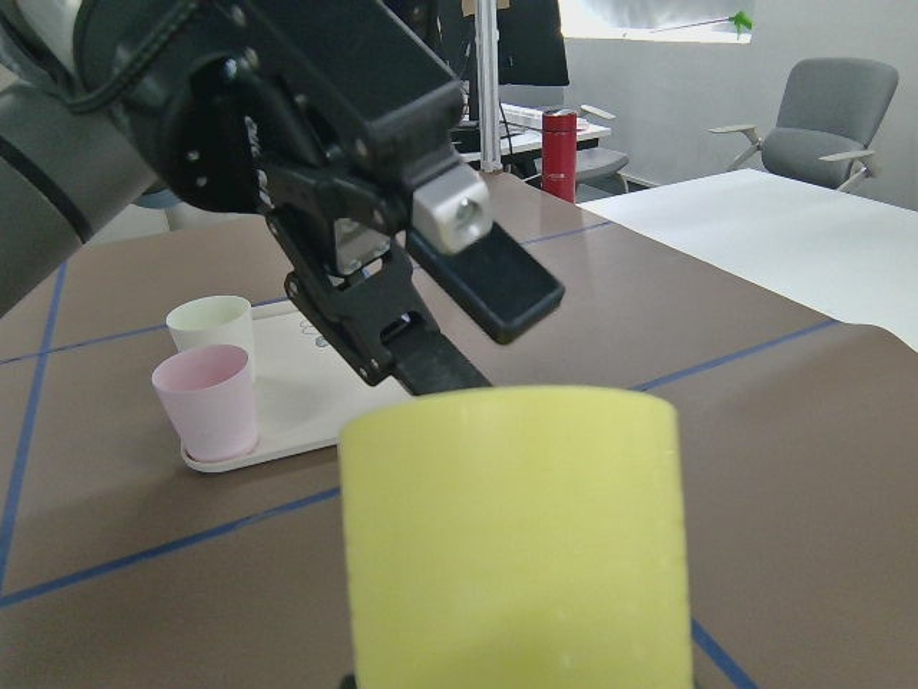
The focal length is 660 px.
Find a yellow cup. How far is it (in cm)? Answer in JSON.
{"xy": [514, 530], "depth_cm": 11.3}
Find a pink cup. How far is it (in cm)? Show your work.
Location: (205, 391)
Endpoints: (197, 348), (216, 460)
Span in pixels = √((216 - 197)² + (460 - 348)²) = 114 px
Physical span ≈ 9.7 cm
Distance = focal length · physical span / span in pixels = 660 · 9.7 / 114 = 56.2 cm
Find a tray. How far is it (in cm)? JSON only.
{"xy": [310, 394], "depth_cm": 65.4}
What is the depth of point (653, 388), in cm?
62.6
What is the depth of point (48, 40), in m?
0.235
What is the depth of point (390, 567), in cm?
12.1
